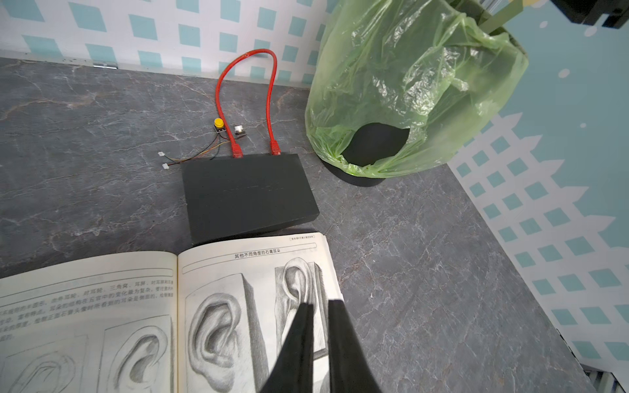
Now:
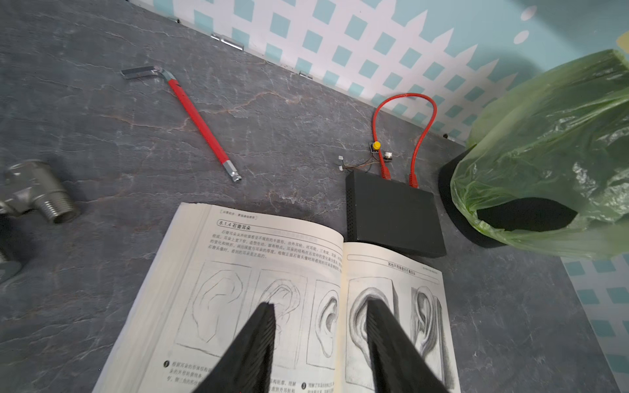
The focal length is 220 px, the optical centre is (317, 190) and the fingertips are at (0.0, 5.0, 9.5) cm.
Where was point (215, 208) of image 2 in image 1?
out of view
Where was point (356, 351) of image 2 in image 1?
[198, 381]
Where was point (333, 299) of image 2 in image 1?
[147, 338]
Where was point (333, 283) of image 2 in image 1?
[144, 318]
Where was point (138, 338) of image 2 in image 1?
out of view
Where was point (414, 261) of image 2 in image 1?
[277, 236]
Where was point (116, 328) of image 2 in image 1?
out of view
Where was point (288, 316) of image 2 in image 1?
out of view
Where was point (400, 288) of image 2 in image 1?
[256, 277]
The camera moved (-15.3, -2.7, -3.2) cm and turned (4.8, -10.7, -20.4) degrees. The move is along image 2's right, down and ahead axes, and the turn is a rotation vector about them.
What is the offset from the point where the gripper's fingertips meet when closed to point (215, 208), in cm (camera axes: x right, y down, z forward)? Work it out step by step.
Same point in image 1: out of view, so can't triangulate
Estimated depth ~ 24.4 cm
Right of the camera ~ -11.3 cm
Down from the camera ~ 1.8 cm
From the fingertips = (right, down, depth) - fingertips = (-11.3, 1.8, 24.4) - (0.0, 5.0, 9.5) = (-11.3, -3.2, 14.9) cm
Between the fingers? no
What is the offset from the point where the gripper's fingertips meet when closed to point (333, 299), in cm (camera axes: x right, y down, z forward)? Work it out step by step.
Same point in image 1: (147, 338)
Lens distortion: small
With the camera's turn undone = (147, 338) rotated by (-4.8, 10.7, 20.4) degrees = (160, 286)
Shift in x = 160 - 333 = -173 px
Pixels from centre = 160 - 317 = -157 px
Depth = (focal length * move right - pixels from centre * move ahead) / shift = (220 * (-15.3) - (-157) * (-3.2)) / (-173) = (-3366 - 502.4) / (-173) = -3868.4 / (-173) = 22.4 cm
Right of the camera ~ 1.7 cm
Down from the camera ~ 10.4 cm
From the fingertips = (right, down, depth) - fingertips = (1.7, 10.4, 22.4) - (0.0, 5.0, 9.5) = (1.7, 5.4, 12.9) cm
Between the fingers? no
